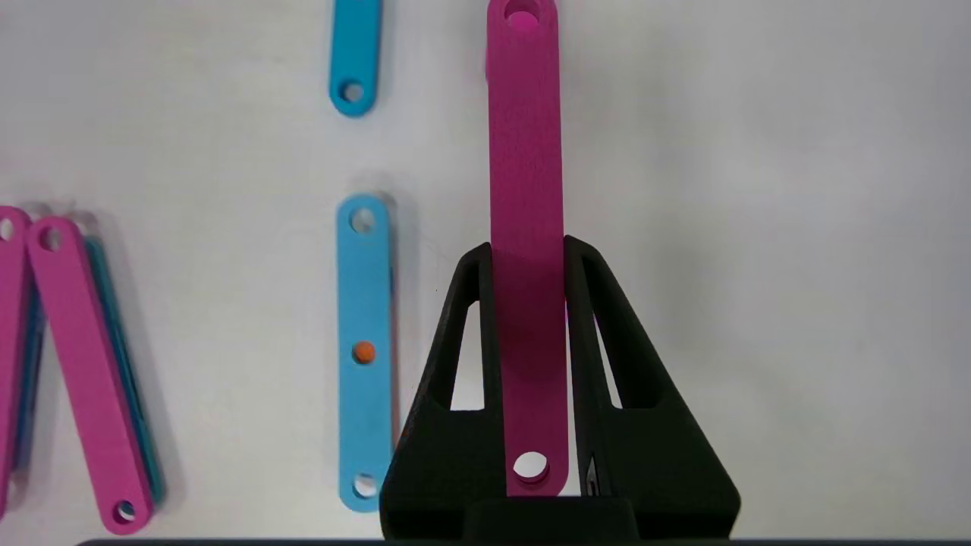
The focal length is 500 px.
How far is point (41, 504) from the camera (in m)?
0.205
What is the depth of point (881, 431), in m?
0.186
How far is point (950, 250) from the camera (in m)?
0.186
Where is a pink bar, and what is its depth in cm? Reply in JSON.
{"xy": [526, 152], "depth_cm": 13.5}
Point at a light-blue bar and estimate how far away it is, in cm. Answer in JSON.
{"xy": [364, 353], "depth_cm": 18.9}
